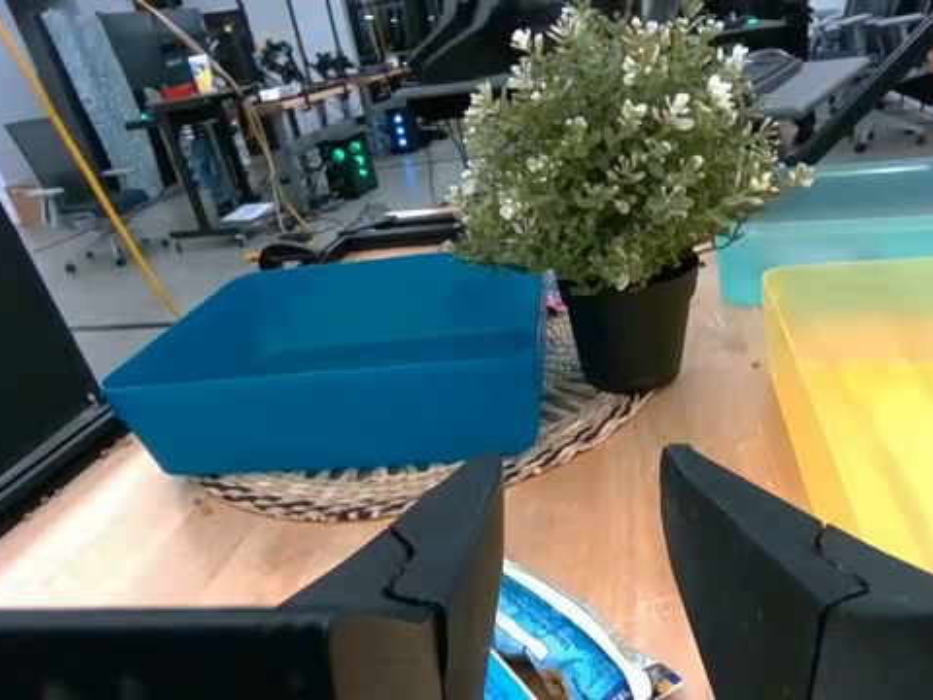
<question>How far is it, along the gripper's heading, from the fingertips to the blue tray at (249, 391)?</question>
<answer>About 8.5 inches</answer>
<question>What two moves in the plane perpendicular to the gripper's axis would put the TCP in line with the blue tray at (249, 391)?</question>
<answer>Left 6.2 inches, down 3.1 inches</answer>
